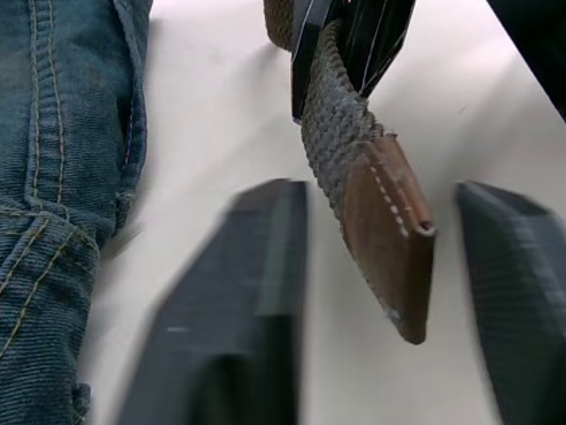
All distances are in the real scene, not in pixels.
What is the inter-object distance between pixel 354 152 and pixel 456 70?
0.769ft

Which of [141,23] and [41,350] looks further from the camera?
[141,23]

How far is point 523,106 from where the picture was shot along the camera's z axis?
0.282 metres

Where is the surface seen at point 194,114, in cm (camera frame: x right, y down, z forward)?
(-3.9, -4.3, 23.9)

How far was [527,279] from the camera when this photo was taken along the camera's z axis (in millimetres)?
65

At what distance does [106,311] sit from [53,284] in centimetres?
1.7

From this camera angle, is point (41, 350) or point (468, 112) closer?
point (41, 350)

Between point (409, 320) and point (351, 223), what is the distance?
0.073 ft

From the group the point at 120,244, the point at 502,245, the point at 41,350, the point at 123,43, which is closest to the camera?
the point at 502,245

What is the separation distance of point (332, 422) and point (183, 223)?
86 millimetres

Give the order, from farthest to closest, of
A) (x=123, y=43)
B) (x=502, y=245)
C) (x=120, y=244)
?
(x=123, y=43), (x=120, y=244), (x=502, y=245)

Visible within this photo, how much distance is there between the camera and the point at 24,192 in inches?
6.85

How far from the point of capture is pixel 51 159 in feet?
0.619

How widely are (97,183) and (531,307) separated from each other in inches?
6.29

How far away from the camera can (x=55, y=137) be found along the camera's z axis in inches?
7.78

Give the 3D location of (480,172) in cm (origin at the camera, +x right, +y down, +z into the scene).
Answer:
(9.0, -1.8, 23.2)

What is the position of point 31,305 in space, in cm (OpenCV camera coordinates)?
(-6.4, 2.4, 14.4)

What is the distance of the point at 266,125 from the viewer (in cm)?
23.8

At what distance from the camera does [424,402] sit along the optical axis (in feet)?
0.481

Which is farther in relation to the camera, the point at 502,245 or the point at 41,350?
the point at 41,350

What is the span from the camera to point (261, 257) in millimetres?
70

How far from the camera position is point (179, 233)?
0.186 metres

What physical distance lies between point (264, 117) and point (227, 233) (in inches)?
6.82
